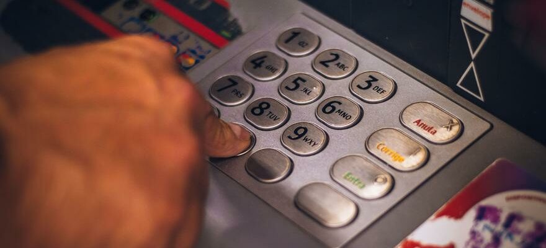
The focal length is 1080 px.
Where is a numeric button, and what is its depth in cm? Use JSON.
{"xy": [339, 112], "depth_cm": 37.7}
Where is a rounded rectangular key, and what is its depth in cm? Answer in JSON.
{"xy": [397, 149], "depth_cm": 36.2}
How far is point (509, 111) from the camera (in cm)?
35.9
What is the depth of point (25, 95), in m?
0.288
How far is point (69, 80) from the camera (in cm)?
29.5
